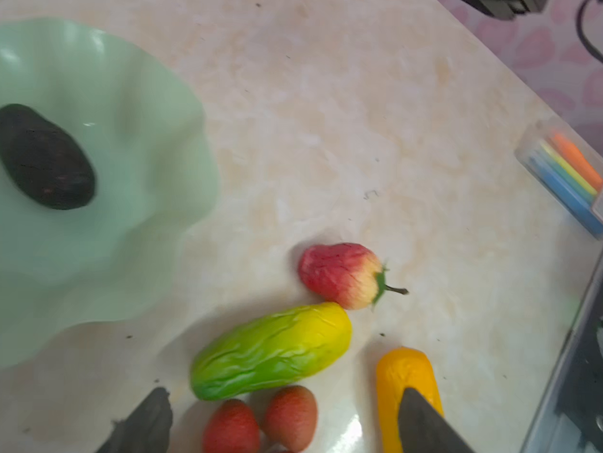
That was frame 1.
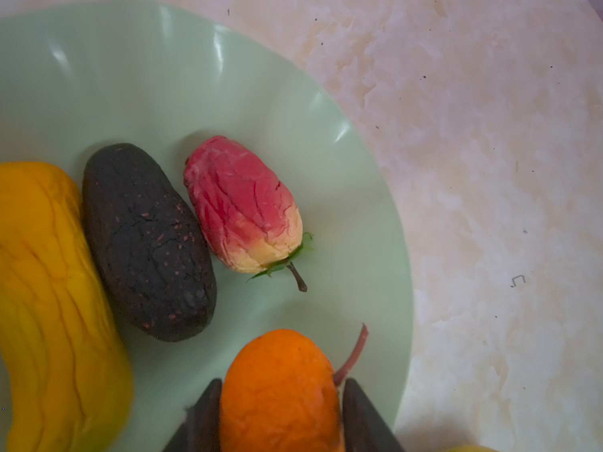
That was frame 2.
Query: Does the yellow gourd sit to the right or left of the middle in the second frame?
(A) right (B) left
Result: B
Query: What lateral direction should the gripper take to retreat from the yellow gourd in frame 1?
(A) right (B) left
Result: B
